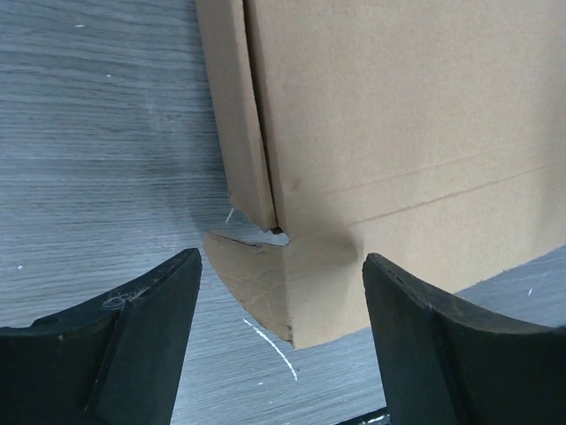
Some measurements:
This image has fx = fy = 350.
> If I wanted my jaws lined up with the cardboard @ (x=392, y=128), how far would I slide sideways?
Right 0.048 metres
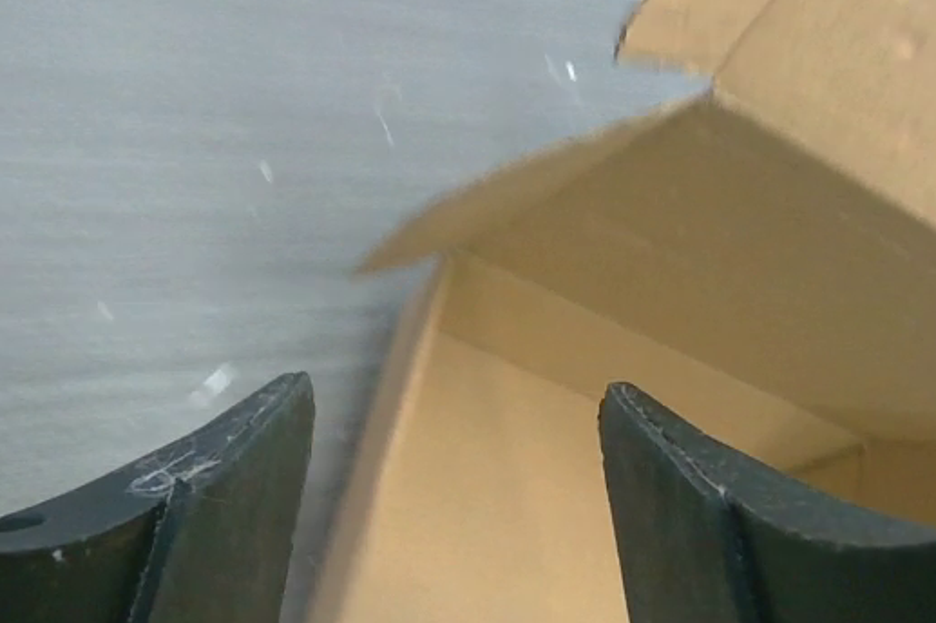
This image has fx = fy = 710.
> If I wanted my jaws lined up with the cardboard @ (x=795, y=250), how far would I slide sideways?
Right 0.098 metres
